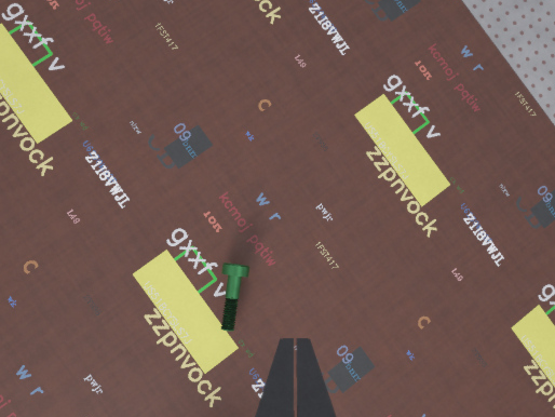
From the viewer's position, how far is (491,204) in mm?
308

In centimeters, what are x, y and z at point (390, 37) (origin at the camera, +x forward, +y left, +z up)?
(31.1, -7.0, 10.6)

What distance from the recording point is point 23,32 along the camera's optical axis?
11.39 inches

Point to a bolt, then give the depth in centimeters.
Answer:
(232, 293), 27.7 centimeters

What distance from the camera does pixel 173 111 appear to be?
294 mm

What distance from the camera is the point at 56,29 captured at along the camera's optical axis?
0.291 metres

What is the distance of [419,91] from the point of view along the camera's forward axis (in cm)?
31.0

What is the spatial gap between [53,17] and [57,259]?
5.46 inches

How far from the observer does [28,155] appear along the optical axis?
0.284 metres

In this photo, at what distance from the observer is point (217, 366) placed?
285 millimetres

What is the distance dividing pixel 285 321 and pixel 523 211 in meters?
0.161

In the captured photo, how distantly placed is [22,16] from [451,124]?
261 mm

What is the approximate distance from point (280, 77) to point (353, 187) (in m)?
0.079

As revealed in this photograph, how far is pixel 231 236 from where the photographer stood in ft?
0.956

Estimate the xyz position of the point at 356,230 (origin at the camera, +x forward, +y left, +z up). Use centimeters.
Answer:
(29.9, -4.7, -1.3)
